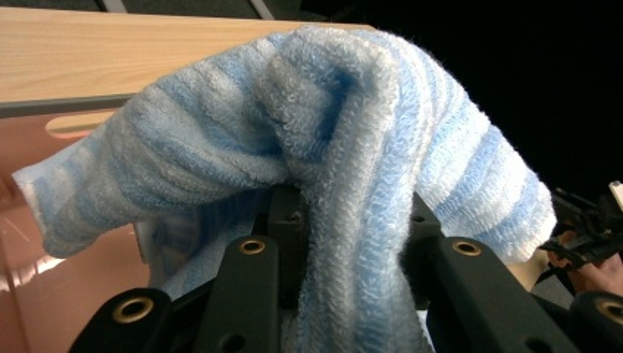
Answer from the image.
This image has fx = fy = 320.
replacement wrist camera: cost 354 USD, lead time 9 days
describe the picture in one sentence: A black gripper holds up a blue-and-white striped terry towel, with a pinkish surface and a pale wooden edge on the left and a dark background on the right.
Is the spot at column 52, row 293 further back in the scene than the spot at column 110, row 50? nope
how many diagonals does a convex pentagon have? A convex pentagon has five diagonals.
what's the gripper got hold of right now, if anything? a striped towel
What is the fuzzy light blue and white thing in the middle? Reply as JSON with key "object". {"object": "towel"}
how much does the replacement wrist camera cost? 354 USD
